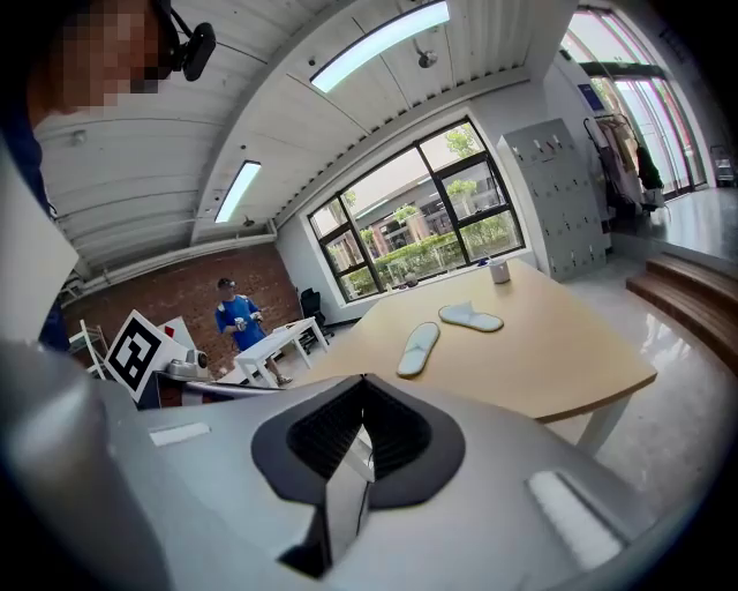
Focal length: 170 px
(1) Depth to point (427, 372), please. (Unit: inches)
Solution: 15.9in.
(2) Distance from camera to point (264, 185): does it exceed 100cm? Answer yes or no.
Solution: Yes
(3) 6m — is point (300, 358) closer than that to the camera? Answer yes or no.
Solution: Yes
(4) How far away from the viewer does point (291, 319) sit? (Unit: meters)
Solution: Point (291, 319) sits about 3.704m away.
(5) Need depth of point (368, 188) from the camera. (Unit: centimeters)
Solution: Around 280.4cm.
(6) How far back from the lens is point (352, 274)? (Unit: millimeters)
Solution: I'd estimate 3534mm.
